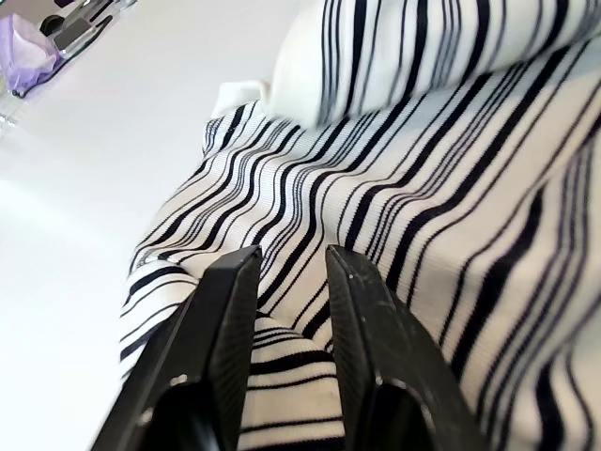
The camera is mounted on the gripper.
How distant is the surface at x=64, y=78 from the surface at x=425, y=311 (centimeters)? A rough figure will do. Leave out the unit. 56
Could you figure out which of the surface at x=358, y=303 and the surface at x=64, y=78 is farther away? surface at x=64, y=78
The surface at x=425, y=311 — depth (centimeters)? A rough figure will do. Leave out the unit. 9
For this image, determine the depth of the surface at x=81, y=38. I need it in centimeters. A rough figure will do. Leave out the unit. 48
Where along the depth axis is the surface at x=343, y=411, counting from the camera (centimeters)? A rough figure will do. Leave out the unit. 6
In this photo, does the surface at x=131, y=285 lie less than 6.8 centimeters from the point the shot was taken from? Nope
